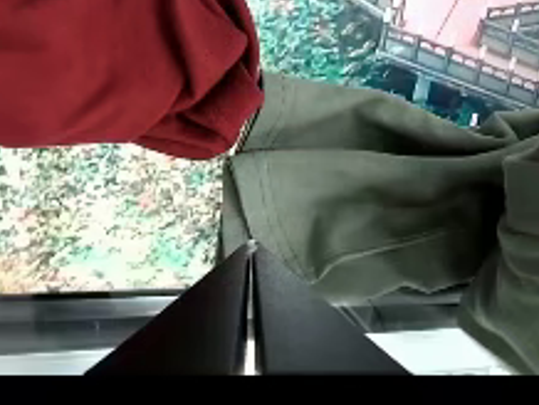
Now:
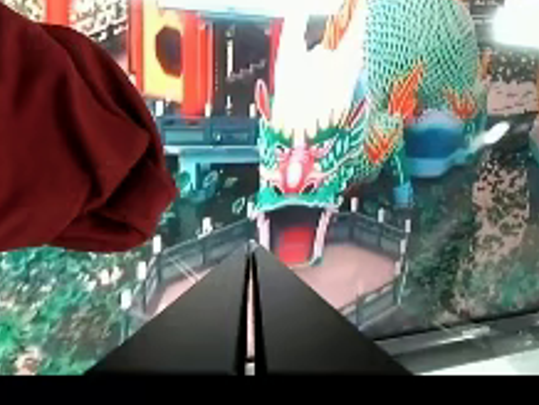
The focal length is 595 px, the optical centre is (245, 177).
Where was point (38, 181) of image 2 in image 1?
[131, 73]
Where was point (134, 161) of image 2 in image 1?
[229, 64]
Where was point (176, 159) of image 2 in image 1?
moved
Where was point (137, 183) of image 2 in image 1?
[228, 89]
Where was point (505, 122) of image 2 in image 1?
out of view
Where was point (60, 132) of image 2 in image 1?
[158, 23]
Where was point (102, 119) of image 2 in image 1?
[201, 16]
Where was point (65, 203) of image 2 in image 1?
[155, 100]
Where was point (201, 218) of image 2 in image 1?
moved
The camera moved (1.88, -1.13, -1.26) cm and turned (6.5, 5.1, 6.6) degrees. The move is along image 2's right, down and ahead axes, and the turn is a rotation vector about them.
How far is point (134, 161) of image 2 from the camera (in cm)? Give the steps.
Match in image 1: (229, 64)
Lens distortion: small
Without the rotation = (229, 64) rotated by (-6.5, -5.1, -6.6) degrees = (167, 138)
Shift in x = 167 - 134 = 33 px
Pixels from centre = 167 - 245 = -78 px
Depth = (focal length · move right - pixels from centre · move ahead) / shift = (595 · 1.88 - (-78) · (-1.26)) / 33 = (1118.6 - 98.28) / 33 = 1020.32 / 33 = 30.9 cm
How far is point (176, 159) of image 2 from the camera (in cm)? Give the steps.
Match in image 1: it moved, so can't triangulate
Depth by eye ≈ 34.0 cm
